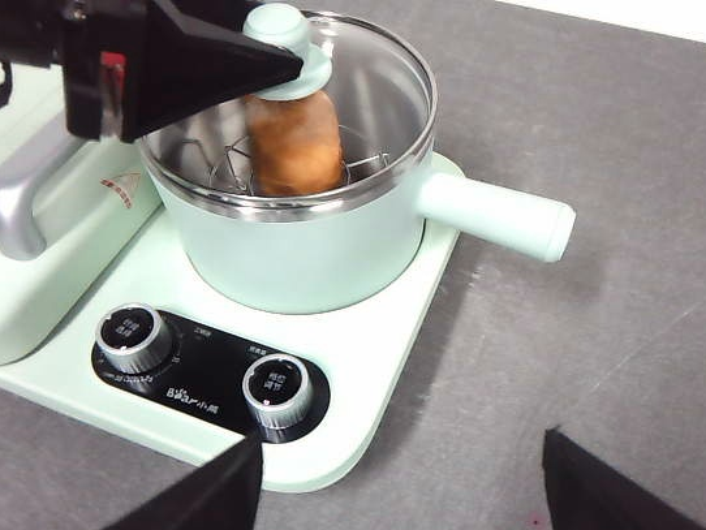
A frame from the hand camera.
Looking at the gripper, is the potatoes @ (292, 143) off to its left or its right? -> Left.
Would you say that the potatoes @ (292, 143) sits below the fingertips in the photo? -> No.
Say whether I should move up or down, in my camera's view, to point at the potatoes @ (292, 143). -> Up.
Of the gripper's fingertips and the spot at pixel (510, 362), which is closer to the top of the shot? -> The spot at pixel (510, 362).
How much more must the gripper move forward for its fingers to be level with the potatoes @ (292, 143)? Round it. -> 21 centimeters.
